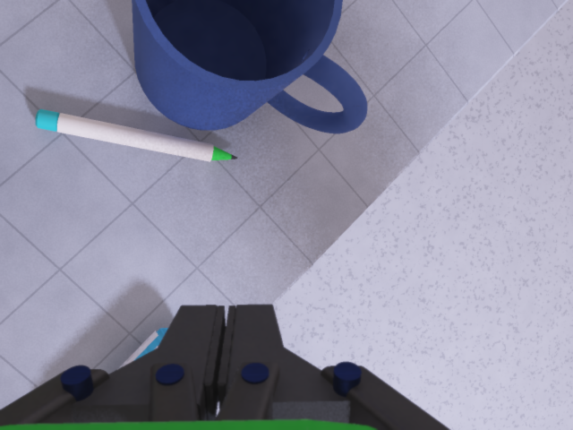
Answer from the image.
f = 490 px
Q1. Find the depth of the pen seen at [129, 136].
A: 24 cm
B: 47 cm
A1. A

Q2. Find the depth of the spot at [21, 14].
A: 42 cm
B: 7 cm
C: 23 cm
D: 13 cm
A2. C

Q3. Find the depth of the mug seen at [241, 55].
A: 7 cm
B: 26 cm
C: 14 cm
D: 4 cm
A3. B

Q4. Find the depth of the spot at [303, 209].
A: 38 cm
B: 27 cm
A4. B

